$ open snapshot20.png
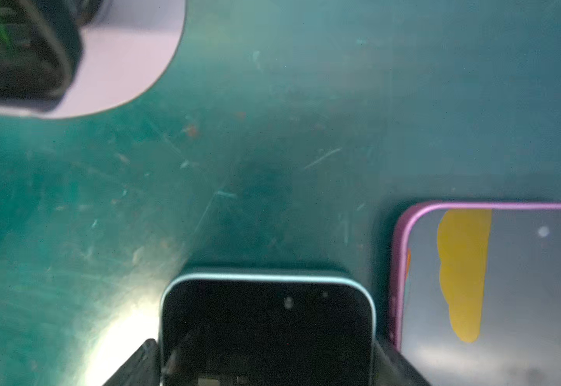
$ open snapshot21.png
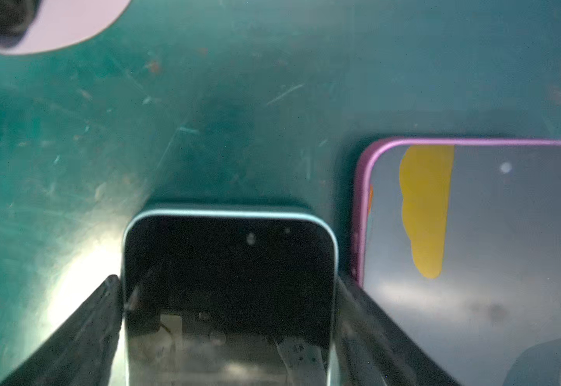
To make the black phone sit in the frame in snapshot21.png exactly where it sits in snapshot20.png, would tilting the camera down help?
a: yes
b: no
b
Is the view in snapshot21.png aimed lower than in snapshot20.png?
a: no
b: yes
b
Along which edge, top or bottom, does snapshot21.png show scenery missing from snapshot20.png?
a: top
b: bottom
b
